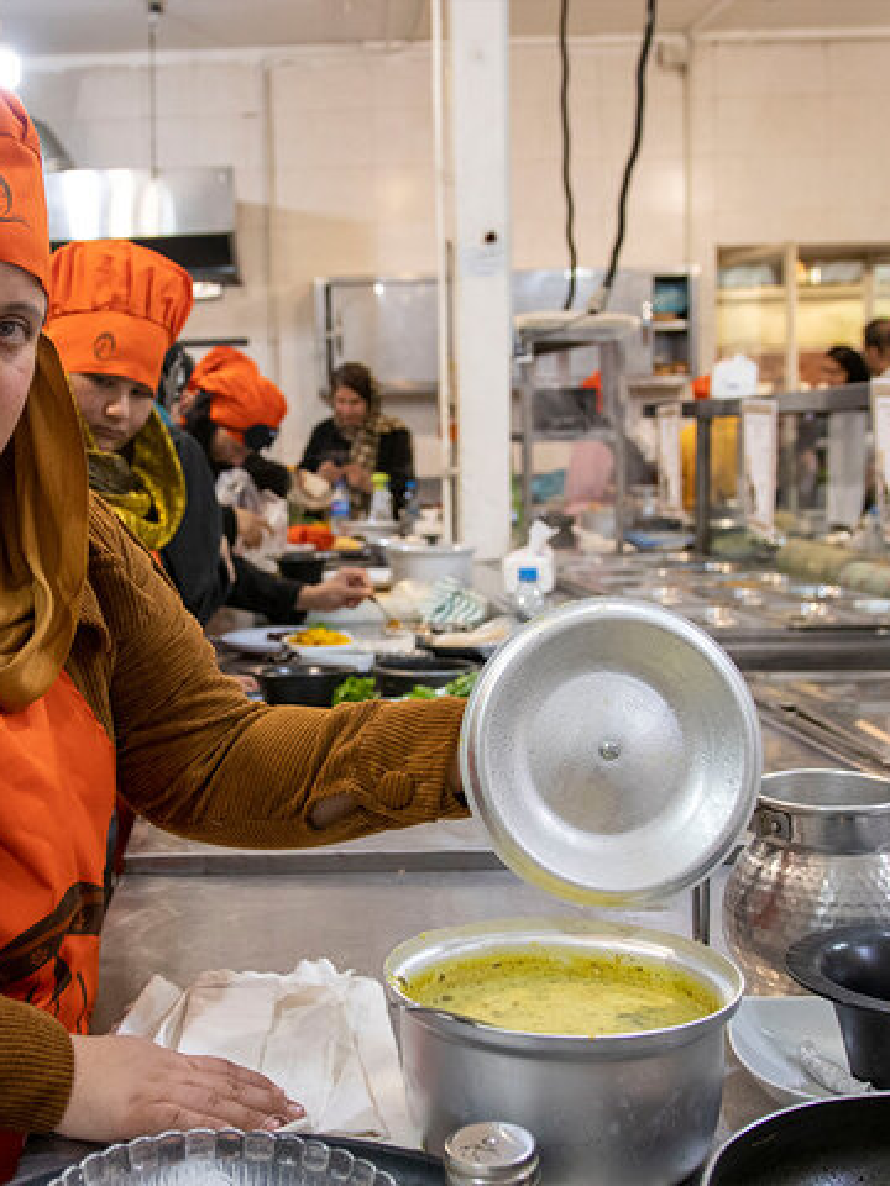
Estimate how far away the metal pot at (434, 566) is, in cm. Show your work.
Opposite edges: (385, 559), (473, 566)
Physical span: about 23.0 cm
Span in the image = sqrt((473 - 385)^2 + (566 - 559)^2) = 88 px
Focal length: about 1390 px
Depth = focal length * physical span / span in the image = 1390 * 23.0 / 88 = 363.3 cm
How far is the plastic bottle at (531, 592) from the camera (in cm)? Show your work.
Opposite edges: (531, 565), (528, 620)
Physical span: about 13.0 cm
Span in the image = sqrt((531 - 528)^2 + (620 - 565)^2) = 55 px
Depth = focal length * physical span / span in the image = 1390 * 13.0 / 55 = 328.5 cm
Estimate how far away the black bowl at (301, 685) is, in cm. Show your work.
Opposite edges: (261, 668), (360, 674)
Physical span: about 14.8 cm
Span in the image = sqrt((360 - 261)^2 + (674 - 668)^2) = 99 px
Depth = focal length * physical span / span in the image = 1390 * 14.8 / 99 = 207.8 cm
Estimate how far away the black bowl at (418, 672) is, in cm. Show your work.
Opposite edges: (372, 675), (478, 667)
Physical span: about 16.4 cm
Span in the image = sqrt((478 - 372)^2 + (675 - 667)^2) = 106 px
Depth = focal length * physical span / span in the image = 1390 * 16.4 / 106 = 215.1 cm
